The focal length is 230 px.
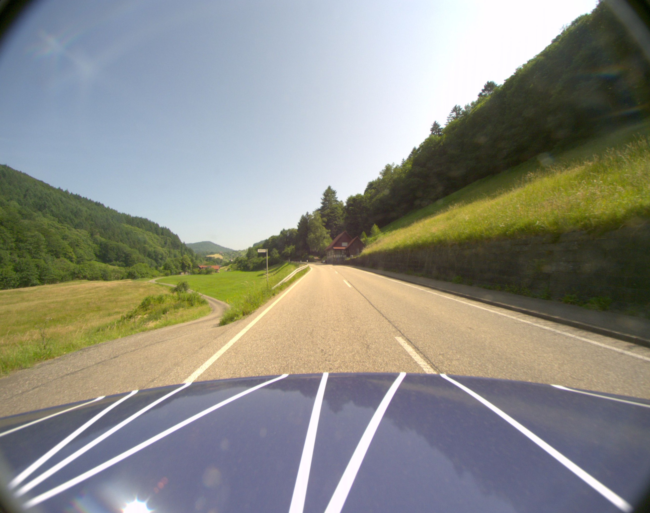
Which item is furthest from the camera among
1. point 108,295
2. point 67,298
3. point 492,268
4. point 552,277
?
point 108,295

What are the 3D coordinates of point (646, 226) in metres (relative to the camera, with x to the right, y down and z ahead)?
(7.03, -0.71, 5.01)

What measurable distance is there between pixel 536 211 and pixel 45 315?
64.5 meters

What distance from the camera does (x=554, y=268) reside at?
22.3 feet

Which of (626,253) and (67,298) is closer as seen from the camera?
(626,253)

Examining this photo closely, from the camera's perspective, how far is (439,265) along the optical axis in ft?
44.5

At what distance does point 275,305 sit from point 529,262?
8790mm

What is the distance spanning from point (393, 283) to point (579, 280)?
8541mm

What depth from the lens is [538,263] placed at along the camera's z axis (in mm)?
7322

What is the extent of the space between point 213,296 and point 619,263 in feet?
205

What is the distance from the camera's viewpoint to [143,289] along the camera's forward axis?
253 feet

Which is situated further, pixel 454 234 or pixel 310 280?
pixel 310 280

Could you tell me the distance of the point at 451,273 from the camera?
12.2m

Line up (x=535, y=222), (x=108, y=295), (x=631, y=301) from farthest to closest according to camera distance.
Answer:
(x=108, y=295) → (x=535, y=222) → (x=631, y=301)

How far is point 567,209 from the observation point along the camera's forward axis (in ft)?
22.7

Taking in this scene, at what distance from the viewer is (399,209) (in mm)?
78564

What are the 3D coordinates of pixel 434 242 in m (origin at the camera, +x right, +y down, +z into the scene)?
(6.91, -1.03, 14.57)

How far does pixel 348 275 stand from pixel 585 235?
1578cm

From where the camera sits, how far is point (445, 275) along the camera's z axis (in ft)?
41.7

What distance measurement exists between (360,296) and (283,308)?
3448 millimetres

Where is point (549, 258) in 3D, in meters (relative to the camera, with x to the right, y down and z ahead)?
(6.80, -0.01, 6.97)

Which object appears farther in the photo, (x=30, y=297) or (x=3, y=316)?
(x=30, y=297)

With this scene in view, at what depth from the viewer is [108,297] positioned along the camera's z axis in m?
57.3
